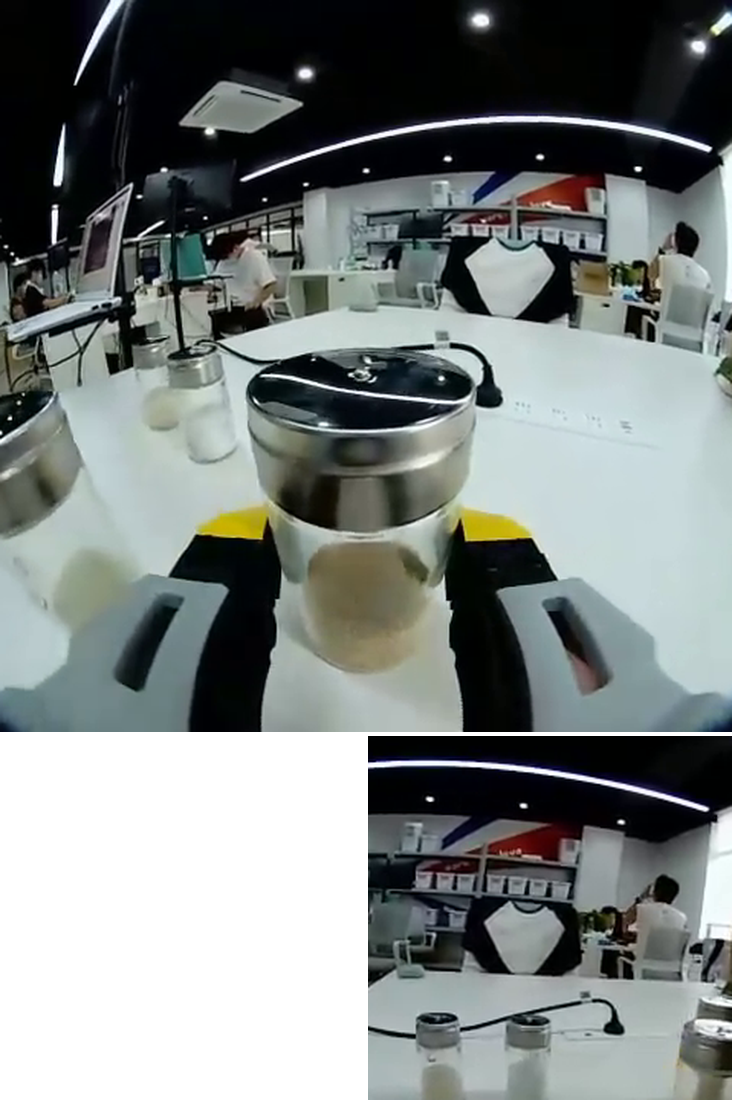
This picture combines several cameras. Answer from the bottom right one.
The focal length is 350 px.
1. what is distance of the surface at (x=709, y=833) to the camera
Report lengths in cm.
About 417.1 cm.
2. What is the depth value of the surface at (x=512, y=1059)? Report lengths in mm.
About 311 mm.
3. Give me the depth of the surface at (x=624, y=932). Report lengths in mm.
About 3268 mm.
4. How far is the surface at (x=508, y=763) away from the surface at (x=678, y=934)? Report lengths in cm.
About 246.2 cm.
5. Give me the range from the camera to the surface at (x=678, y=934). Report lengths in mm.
About 2609 mm.
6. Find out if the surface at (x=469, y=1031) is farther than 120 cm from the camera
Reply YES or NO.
NO.
